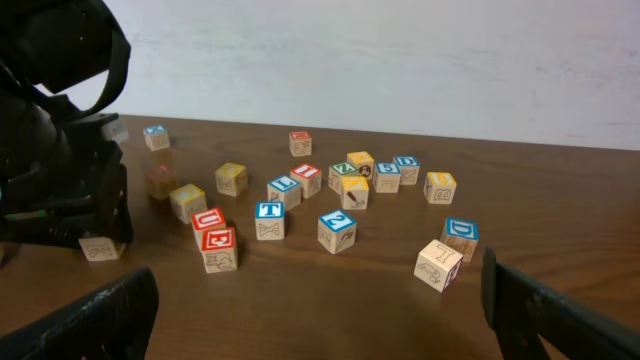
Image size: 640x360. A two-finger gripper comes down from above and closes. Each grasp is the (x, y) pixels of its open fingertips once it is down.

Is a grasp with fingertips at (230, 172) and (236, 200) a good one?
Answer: Yes

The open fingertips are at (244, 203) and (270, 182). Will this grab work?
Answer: No

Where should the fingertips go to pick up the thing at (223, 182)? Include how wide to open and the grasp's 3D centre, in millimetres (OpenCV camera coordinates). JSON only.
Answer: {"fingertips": [[223, 197], [249, 176]], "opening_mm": 55, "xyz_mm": [-105, 10, 428]}

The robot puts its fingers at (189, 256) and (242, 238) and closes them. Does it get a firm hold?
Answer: Yes

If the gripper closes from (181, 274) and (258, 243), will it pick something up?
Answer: Yes

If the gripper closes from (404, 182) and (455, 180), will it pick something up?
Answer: No

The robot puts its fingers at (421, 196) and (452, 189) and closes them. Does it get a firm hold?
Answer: Yes

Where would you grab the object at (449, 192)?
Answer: [[408, 192], [464, 192]]

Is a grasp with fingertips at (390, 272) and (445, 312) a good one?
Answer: No

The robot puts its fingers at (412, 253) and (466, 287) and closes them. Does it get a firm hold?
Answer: Yes

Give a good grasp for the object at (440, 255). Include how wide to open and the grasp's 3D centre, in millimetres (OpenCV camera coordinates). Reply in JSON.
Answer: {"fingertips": [[412, 256], [463, 287]], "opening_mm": 54, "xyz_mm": [116, 89, 313]}

